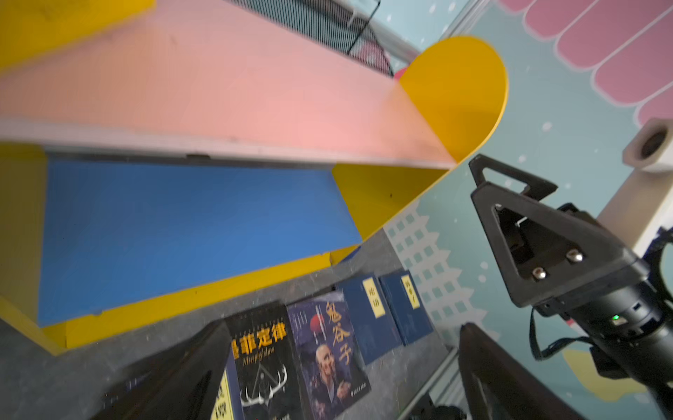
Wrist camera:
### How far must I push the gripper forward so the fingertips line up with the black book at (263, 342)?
Something like 23.1 cm.

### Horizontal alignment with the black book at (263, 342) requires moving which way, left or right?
It's left for the black book at (263, 342).

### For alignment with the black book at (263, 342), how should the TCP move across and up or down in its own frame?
Shift 14.8 cm to the left and 34.2 cm down.

